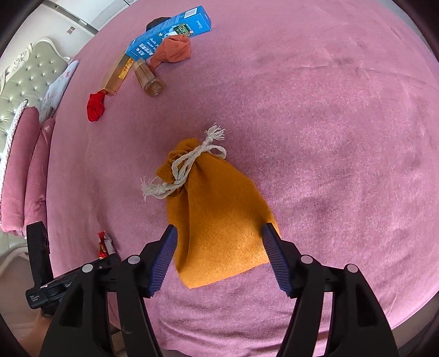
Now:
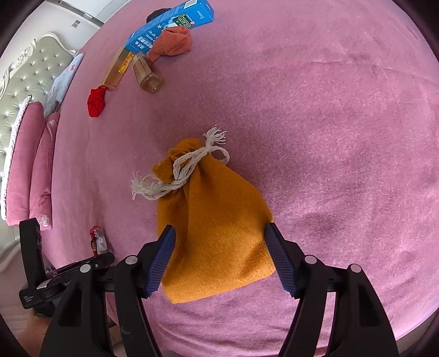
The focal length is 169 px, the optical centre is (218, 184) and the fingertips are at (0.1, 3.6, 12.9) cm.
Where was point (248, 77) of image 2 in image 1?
[244, 81]
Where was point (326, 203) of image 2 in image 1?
[320, 188]
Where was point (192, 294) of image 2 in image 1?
[202, 279]
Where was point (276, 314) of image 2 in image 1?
[282, 298]
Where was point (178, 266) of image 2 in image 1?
[186, 254]
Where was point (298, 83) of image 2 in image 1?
[289, 86]
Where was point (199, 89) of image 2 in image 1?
[200, 92]
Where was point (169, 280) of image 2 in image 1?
[180, 267]
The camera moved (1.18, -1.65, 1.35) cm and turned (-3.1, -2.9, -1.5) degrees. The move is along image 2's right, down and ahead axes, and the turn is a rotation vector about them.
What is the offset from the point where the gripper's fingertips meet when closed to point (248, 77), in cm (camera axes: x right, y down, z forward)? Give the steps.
In image 1: (244, 81)
Lens distortion: too large to triangulate
Depth: about 14.6 cm
Right of the camera: about 3.0 cm
Down from the camera: about -11.0 cm
From the fingertips = (right, down, depth) - fingertips = (3.0, -11.0, 14.6) - (0.1, 3.6, 12.9) = (2.9, -14.6, 1.7) cm
Is that point where the fingertips would close? no
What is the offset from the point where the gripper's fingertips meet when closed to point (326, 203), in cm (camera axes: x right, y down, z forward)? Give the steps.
In image 1: (320, 188)
Lens distortion: too large to triangulate
Depth: about 11.2 cm
Right of the camera: about 8.4 cm
Down from the camera: about 1.5 cm
From the fingertips = (right, down, depth) - fingertips = (8.4, 1.5, 11.2) - (0.1, 3.6, 12.9) = (8.3, -2.1, -1.7) cm
Is that point where the fingertips would close? no
